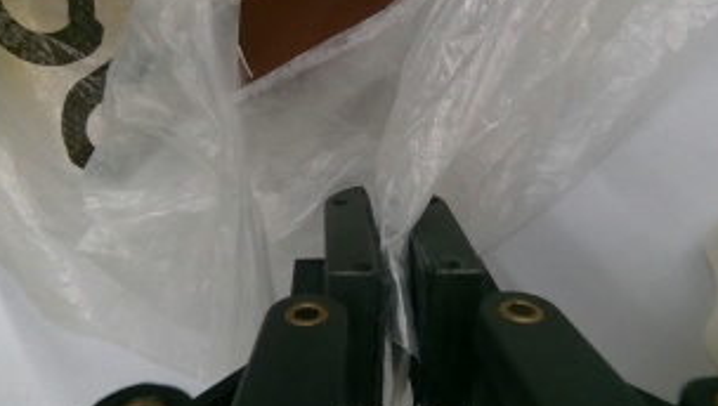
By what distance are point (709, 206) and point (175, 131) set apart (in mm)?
122

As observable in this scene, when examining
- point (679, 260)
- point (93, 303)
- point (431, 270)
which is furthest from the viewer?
point (679, 260)

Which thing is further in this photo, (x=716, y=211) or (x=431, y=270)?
(x=716, y=211)

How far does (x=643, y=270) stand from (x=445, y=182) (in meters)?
0.052

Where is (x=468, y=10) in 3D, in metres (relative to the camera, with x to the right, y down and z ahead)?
(0.024, -0.043, 0.115)

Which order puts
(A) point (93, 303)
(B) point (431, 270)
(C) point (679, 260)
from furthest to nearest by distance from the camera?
1. (C) point (679, 260)
2. (A) point (93, 303)
3. (B) point (431, 270)

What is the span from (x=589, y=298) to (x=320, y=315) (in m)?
0.076

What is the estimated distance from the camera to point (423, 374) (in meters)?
0.074

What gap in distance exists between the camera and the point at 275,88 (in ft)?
0.388

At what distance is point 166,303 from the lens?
9.9 cm

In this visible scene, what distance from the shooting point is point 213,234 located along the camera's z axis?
0.330ft

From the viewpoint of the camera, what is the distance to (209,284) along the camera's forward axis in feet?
0.326

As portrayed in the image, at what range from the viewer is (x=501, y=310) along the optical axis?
0.219ft

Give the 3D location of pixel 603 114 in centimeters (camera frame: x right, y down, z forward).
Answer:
(5.4, -2.0, 11.5)

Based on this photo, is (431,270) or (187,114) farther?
(187,114)

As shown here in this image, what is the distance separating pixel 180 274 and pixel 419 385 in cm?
5.2

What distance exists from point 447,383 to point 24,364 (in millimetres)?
98

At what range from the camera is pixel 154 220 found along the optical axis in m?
0.101

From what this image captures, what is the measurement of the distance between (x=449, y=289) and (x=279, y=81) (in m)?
0.070

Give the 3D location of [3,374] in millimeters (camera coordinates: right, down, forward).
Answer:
(-81, 39, 114)

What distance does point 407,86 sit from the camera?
4.40 inches

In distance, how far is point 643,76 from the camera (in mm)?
119

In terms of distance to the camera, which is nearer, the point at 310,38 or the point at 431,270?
the point at 431,270
